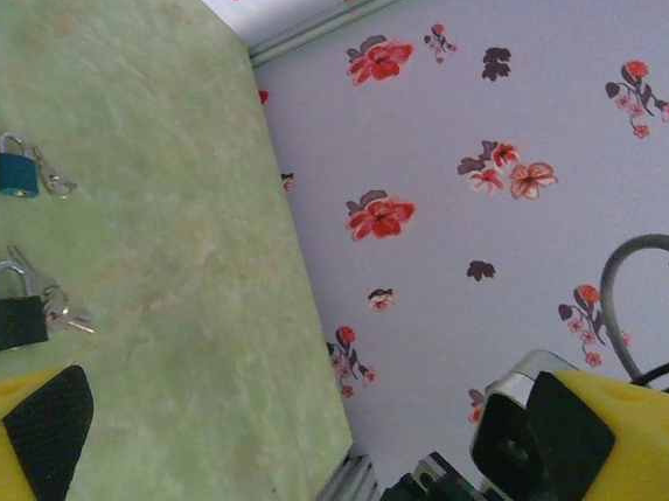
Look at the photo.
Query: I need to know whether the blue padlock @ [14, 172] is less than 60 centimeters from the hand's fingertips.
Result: Yes
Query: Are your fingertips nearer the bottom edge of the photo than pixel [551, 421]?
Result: No.
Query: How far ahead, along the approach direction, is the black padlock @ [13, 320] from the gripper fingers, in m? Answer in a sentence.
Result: In the gripper's forward direction, the gap from the tips to the black padlock @ [13, 320] measures 0.121 meters.
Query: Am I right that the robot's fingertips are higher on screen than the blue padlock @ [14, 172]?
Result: No.
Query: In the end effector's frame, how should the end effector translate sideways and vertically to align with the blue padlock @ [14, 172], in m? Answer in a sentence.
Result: The alignment correction needed for the blue padlock @ [14, 172] in the tool frame is 0.188 meters left and 0.041 meters down.
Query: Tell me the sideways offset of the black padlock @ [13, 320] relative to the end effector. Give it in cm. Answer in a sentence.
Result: The lateral move that lines the hand up with the black padlock @ [13, 320] is 16.6 centimeters left.
